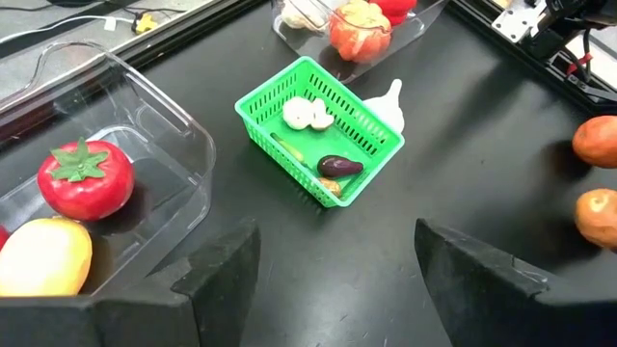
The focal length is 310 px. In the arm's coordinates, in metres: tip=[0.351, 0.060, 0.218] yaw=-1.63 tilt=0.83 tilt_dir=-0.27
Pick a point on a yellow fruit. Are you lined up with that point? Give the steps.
Yellow fruit: at (45, 254)
Where the gripper would land if lowered vertically: (271, 293)
Error right in the picture: about -0.178 m
Error up in the picture: about 0.018 m
Picture right, in the arm's axes = (cos(yaw), sin(yaw)) = (cos(-1.63), sin(-1.63)) = (-0.059, -0.998)
Picture up, in the arm's axes = (-sin(yaw), cos(yaw)) = (0.998, -0.059)
Move = error right * picture right + error up * picture up = -0.178 * (-0.059, -0.998) + 0.018 * (0.998, -0.059) = (0.028, 0.177) m
Goal = tip + move = (0.351, 0.060) + (0.028, 0.177) = (0.379, 0.237) m
Length of the move = sqrt(0.028^2 + 0.177^2) = 0.179 m
Lined up (within 0.02 m)? 0.179 >= 0.02, so no
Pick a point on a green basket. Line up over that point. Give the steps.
Green basket: at (359, 139)
Where the gripper would land if lowered vertically: (271, 293)
Error right in the picture: about 0.093 m
Error up in the picture: about 0.177 m
Picture right, in the arm's axes = (cos(yaw), sin(yaw)) = (cos(-1.63), sin(-1.63)) = (-0.059, -0.998)
Picture up, in the arm's axes = (-sin(yaw), cos(yaw)) = (0.998, -0.059)
Move = error right * picture right + error up * picture up = 0.093 * (-0.059, -0.998) + 0.177 * (0.998, -0.059) = (0.171, -0.103) m
Goal = tip + move = (0.351, 0.060) + (0.171, -0.103) = (0.522, -0.043) m
Length of the move = sqrt(0.171^2 + (-0.103)^2) = 0.200 m
Lined up before the move (within 0.02 m)? 0.200 >= 0.02, so no
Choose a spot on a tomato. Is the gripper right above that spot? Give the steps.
Tomato: at (87, 176)
Where the gripper would land if lowered vertically: (271, 293)
Error right in the picture: about -0.161 m
Error up in the picture: about 0.079 m
Picture right, in the arm's axes = (cos(yaw), sin(yaw)) = (cos(-1.63), sin(-1.63)) = (-0.059, -0.998)
Picture up, in the arm's axes = (-sin(yaw), cos(yaw)) = (0.998, -0.059)
Move = error right * picture right + error up * picture up = -0.161 * (-0.059, -0.998) + 0.079 * (0.998, -0.059) = (0.088, 0.156) m
Goal = tip + move = (0.351, 0.060) + (0.088, 0.156) = (0.439, 0.216) m
Length of the move = sqrt(0.088^2 + 0.156^2) = 0.179 m
Lined up (within 0.02 m)? 0.179 >= 0.02, so no
